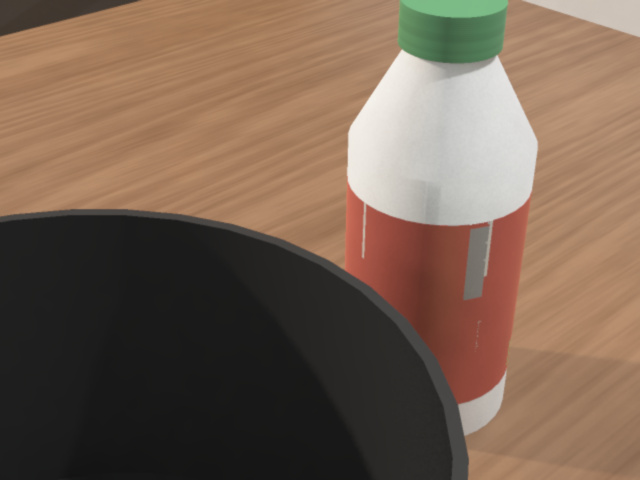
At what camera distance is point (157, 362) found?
11.15 inches

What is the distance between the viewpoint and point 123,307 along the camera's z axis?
0.275 m

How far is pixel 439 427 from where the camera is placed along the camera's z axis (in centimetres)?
20.2

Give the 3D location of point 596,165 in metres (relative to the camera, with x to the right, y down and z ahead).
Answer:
(0.137, -0.037, 0.494)

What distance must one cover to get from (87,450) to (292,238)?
0.524ft

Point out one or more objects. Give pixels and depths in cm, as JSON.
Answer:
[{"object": "bottle", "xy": [445, 193], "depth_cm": 27.8}]

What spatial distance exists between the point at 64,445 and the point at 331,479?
84mm

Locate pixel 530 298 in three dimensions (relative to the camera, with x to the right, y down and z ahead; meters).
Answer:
(0.084, 0.023, 0.398)

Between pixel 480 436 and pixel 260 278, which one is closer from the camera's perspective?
pixel 260 278

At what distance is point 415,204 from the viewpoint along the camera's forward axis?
28.2 centimetres

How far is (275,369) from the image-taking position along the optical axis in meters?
0.268

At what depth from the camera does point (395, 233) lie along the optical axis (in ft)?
0.952

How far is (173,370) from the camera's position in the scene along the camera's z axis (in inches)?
11.17

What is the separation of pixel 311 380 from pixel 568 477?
10.5 centimetres

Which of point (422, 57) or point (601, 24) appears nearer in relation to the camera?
point (422, 57)

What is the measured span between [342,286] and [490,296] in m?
0.081

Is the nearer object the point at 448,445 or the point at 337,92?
the point at 448,445

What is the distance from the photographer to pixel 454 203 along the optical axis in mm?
280
